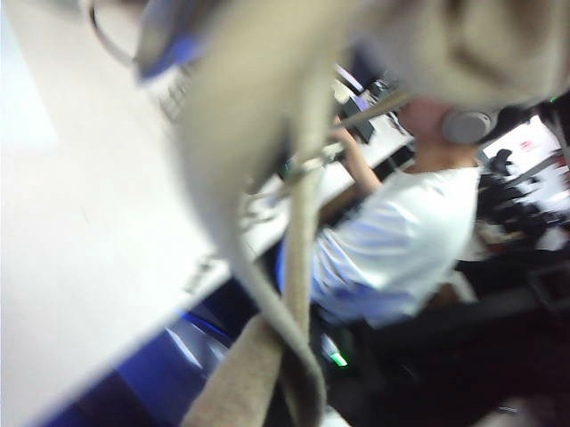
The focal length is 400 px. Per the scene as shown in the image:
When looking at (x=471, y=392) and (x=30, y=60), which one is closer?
(x=30, y=60)

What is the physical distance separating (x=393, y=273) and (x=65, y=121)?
64.9cm

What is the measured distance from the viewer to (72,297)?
408 millimetres

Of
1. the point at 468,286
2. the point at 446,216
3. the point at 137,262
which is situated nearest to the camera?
the point at 137,262

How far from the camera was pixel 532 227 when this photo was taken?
5839mm

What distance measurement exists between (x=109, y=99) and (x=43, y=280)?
33.1 cm

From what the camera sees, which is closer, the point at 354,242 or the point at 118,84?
the point at 118,84

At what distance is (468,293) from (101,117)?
0.95 metres

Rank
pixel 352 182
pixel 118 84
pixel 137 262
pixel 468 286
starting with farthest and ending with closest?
pixel 352 182 → pixel 468 286 → pixel 118 84 → pixel 137 262

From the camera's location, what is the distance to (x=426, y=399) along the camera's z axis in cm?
88.2

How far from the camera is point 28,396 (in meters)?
0.33

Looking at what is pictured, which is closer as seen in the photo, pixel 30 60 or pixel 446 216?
pixel 30 60

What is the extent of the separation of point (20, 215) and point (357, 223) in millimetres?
595

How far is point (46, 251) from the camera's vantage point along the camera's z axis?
415 mm

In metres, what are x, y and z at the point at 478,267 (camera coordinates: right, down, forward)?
(0.486, 0.137, 1.060)

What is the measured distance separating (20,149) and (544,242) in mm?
6520

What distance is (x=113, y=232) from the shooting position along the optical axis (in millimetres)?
489

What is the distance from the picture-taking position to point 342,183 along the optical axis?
1.20 m

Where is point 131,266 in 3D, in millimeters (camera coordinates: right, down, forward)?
(-191, 61, 481)

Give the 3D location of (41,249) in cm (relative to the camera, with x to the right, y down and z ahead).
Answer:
(-25.4, 3.5, 41.1)

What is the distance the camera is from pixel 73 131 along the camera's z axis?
531 mm

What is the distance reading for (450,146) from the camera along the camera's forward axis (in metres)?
0.86

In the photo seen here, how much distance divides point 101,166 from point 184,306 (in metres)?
0.21
